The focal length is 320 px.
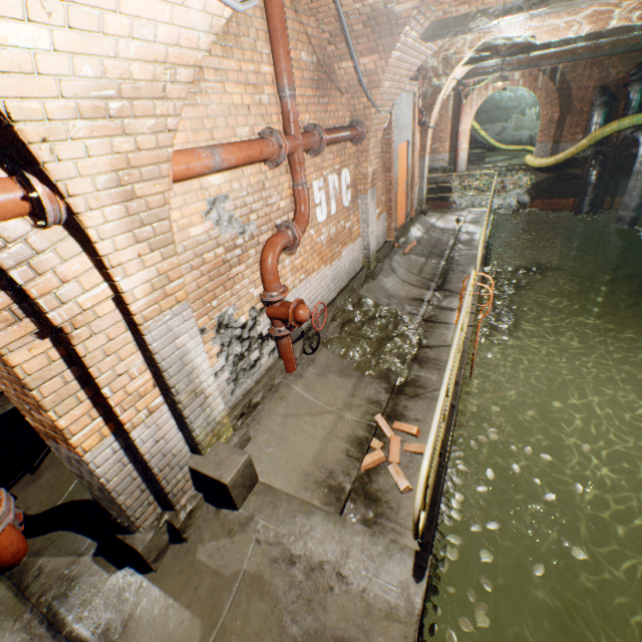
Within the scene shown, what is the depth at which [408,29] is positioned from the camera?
4137 mm

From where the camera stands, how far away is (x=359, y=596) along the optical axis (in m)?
2.48

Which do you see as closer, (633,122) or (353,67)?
(353,67)

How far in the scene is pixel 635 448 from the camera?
356 inches

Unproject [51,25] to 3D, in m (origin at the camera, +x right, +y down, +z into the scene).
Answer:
(-1.13, -1.24, 1.35)

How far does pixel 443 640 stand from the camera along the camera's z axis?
5.62 m

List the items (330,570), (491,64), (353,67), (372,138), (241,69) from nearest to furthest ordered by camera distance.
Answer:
1. (330,570)
2. (241,69)
3. (353,67)
4. (372,138)
5. (491,64)

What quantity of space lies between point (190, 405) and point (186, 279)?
1.15 metres

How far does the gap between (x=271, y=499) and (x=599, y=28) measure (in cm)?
1095

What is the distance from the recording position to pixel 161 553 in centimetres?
304

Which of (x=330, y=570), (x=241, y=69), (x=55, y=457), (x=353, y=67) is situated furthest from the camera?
(x=353, y=67)

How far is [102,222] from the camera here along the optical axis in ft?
6.45

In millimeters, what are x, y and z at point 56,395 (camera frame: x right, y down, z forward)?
(-1796, 508, 2182)

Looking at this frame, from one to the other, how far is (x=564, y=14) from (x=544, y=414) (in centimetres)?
995

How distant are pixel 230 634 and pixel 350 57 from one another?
665 cm

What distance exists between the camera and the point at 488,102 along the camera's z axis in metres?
23.4

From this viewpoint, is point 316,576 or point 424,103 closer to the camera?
point 316,576

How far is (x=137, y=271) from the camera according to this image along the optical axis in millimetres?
2262

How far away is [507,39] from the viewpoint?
7.28 metres

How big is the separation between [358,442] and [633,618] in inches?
290

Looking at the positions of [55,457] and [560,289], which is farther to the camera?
[560,289]

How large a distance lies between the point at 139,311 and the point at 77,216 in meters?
0.73

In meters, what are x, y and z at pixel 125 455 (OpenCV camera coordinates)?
(-1.64, 1.13, 2.70)
